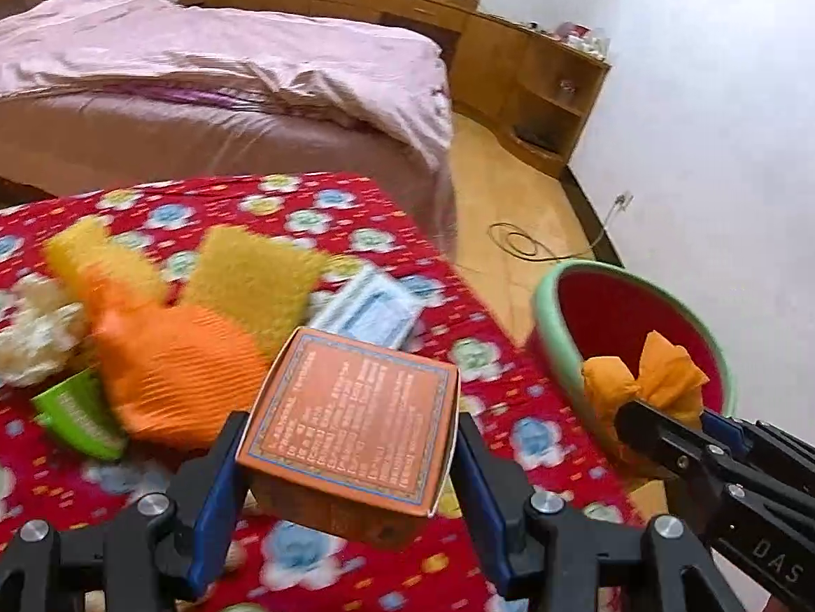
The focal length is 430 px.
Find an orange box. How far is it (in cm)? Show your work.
Position in the image: (350, 429)
Edge pixels: (252, 412), (449, 464)
Size in the image = √((449 − 252)² + (464 − 412)²) = 204 px
Actual size ≈ 4.9 cm
Depth = focal length × actual size ÷ size in the image = 430 × 4.9 ÷ 204 = 10.3 cm
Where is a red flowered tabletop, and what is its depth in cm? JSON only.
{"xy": [11, 513], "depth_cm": 14.7}
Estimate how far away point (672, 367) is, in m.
0.150
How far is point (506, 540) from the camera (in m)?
0.067
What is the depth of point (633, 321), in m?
0.430
